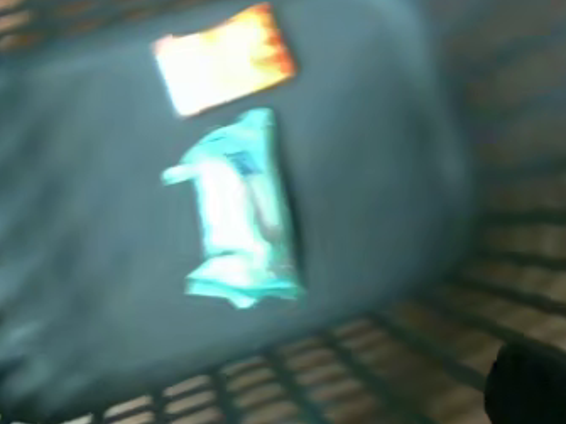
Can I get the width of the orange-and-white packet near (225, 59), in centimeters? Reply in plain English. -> The estimated width of the orange-and-white packet near (225, 59) is 5.4 centimeters.
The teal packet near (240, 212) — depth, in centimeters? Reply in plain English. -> From the lens, the teal packet near (240, 212) is about 36.9 centimeters away.
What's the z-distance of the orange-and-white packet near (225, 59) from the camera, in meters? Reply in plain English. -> Along the camera's viewing axis, the orange-and-white packet near (225, 59) is 0.375 meters out.
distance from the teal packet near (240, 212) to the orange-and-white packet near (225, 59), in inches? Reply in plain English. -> The 3D distance between the teal packet near (240, 212) and the orange-and-white packet near (225, 59) comes to 4.1 inches.
